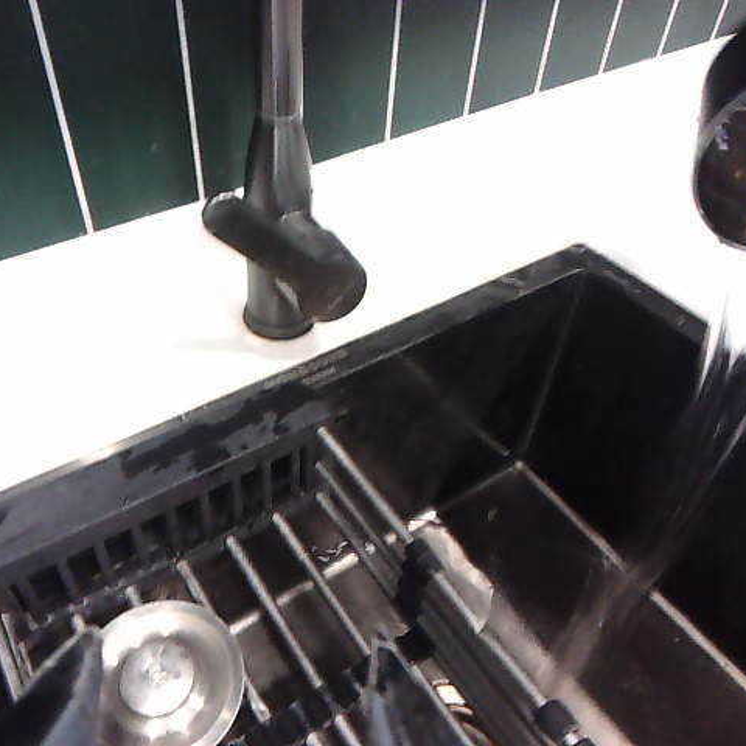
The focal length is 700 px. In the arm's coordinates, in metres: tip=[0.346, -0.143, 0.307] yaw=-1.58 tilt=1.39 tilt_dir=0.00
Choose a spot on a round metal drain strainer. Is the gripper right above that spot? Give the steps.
Round metal drain strainer: pixel (163, 673)
Going straight down, the gripper lands: below the picture
Error right in the picture: about -0.075 m
Error up in the picture: about 0.126 m
Picture right, in the arm's axes = (cos(yaw), sin(yaw)) = (cos(-1.58), sin(-1.58)) = (-0.009, -1.000)
Picture up, in the arm's axes = (-sin(yaw), cos(yaw)) = (1.000, -0.009)
Move = error right * picture right + error up * picture up = -0.075 * (-0.009, -1.000) + 0.126 * (1.000, -0.009) = (0.127, 0.074) m
Target = tip + move = (0.346, -0.143) + (0.127, 0.074) = (0.473, -0.069) m
Length of the move = sqrt(0.127^2 + 0.074^2) = 0.147 m
Lined up (within 0.02 m)? 0.147 >= 0.02, so no
